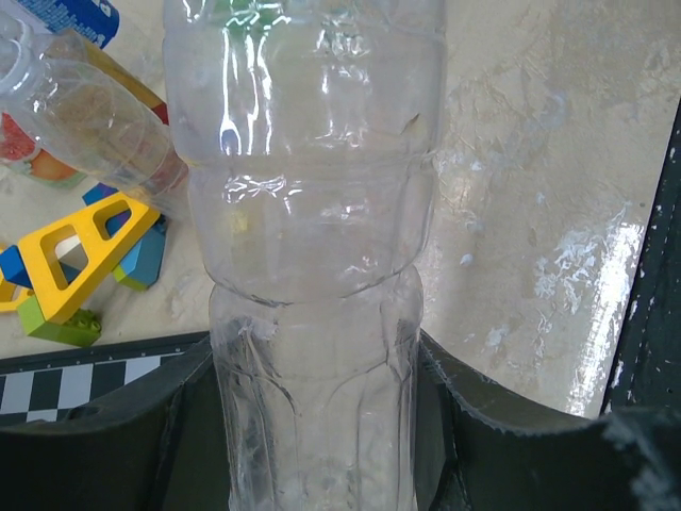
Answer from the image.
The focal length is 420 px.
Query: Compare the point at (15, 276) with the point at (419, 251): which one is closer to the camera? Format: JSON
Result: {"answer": "point at (419, 251)"}
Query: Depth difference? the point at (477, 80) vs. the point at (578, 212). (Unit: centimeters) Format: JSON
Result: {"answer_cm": 5.3}
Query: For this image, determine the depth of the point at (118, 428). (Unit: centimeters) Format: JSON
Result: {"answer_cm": 6.1}
